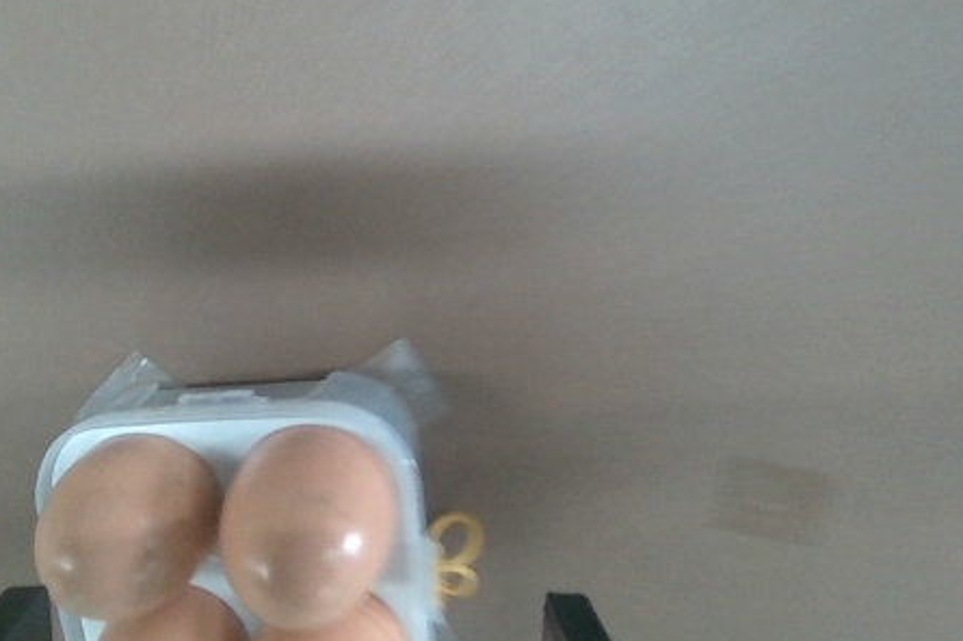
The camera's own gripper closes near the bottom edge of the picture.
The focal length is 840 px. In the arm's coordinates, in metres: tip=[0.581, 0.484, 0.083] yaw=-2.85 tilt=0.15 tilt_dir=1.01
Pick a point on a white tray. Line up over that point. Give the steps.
White tray: pixel (70, 462)
Where the gripper would land: (322, 552)
Error right in the image ~ -0.068 m
Error up in the image ~ 0.009 m
Image right, in the arm's axes = (cos(yaw), sin(yaw)) = (cos(-2.85), sin(-2.85)) = (-0.958, -0.287)
Image up, in the arm's axes = (-sin(yaw), cos(yaw)) = (0.287, -0.958)
Move = error right * image right + error up * image up = -0.068 * (-0.958, -0.287) + 0.009 * (0.287, -0.958) = (0.068, 0.011) m
Target = tip + move = (0.581, 0.484) + (0.068, 0.011) = (0.649, 0.495) m
Length of the move = sqrt(0.068**2 + 0.011**2) = 0.069 m
Lined up before moving (within 0.02 m)? 0.069 >= 0.02, so no
